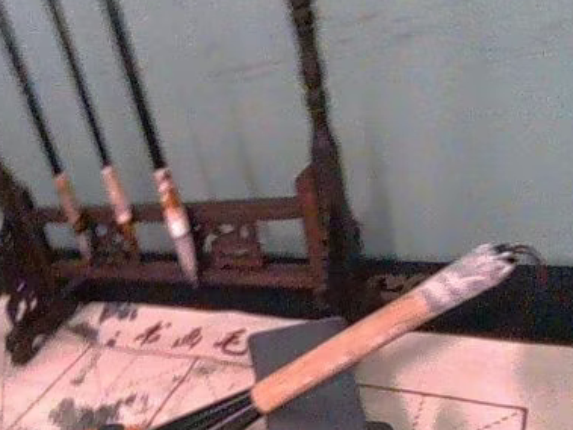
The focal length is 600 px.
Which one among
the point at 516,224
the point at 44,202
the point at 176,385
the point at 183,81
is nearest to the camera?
the point at 176,385

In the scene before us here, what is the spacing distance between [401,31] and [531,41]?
76 mm

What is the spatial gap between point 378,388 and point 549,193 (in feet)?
0.587

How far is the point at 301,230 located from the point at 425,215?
10.1 centimetres

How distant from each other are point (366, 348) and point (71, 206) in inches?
9.65

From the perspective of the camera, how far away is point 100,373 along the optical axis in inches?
16.09

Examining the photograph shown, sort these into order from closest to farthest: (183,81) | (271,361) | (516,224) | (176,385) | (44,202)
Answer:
(271,361), (176,385), (516,224), (183,81), (44,202)

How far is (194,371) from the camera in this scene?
1.279 ft

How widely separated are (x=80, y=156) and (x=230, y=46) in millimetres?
204

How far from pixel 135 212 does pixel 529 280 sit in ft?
0.881

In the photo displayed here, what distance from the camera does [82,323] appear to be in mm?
476

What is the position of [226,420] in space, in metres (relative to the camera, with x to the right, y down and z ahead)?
(-0.027, 0.091, 0.258)

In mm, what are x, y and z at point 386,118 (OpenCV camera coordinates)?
(68, -66, 432)

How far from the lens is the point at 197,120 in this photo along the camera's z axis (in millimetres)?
492

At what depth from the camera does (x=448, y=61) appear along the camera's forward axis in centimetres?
39.7

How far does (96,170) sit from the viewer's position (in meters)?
0.561

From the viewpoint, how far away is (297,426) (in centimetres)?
24.7

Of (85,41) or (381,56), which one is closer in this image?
(381,56)

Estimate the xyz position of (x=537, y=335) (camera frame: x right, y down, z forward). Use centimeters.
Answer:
(14.6, 7.1, 36.3)

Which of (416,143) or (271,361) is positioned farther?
(416,143)

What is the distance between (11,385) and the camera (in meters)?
0.417

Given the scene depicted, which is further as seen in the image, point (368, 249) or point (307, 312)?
point (368, 249)

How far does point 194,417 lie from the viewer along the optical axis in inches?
10.41
